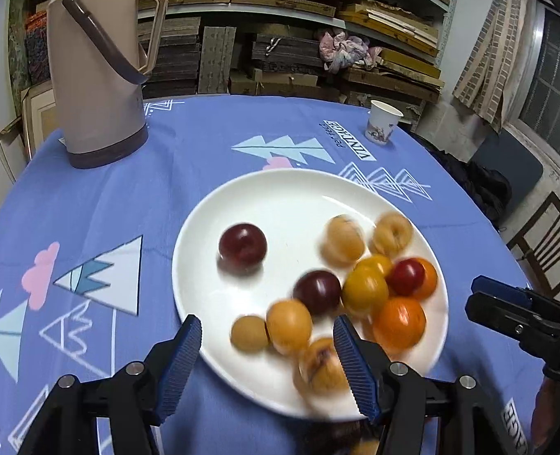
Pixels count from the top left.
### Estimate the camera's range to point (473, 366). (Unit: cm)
18 centimeters.

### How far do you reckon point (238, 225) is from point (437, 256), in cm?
26 centimeters.

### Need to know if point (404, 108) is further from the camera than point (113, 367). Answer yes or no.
Yes.

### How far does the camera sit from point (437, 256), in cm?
29 centimeters.

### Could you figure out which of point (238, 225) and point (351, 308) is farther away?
Point (238, 225).

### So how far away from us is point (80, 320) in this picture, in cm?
16 centimeters.

